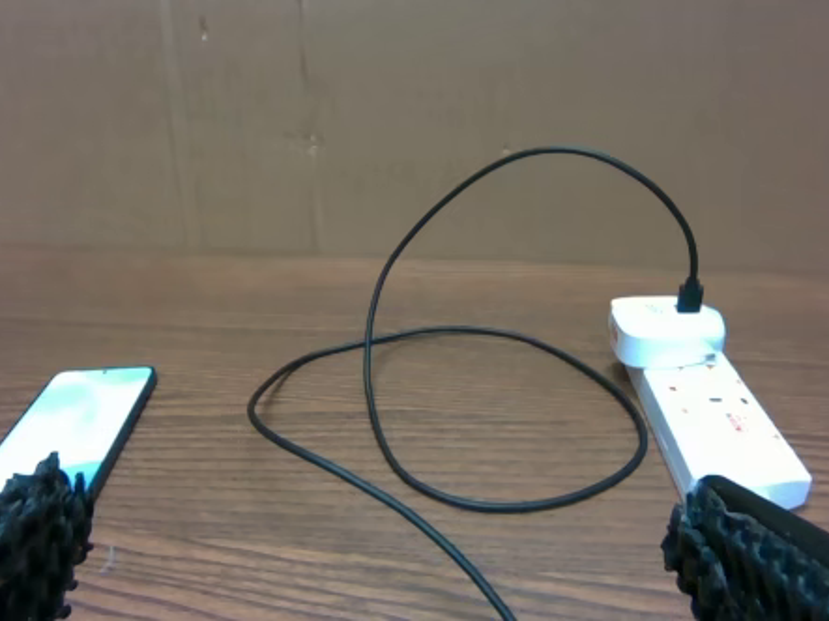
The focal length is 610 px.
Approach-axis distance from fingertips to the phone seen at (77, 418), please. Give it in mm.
249
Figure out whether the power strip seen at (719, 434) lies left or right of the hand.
right
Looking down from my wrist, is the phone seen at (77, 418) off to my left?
yes
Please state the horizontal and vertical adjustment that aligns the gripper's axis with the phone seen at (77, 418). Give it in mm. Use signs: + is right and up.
[-209, -174]
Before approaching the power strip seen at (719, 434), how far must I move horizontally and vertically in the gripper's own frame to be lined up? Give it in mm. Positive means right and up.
[181, -148]
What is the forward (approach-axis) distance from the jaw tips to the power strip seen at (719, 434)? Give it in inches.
8.0
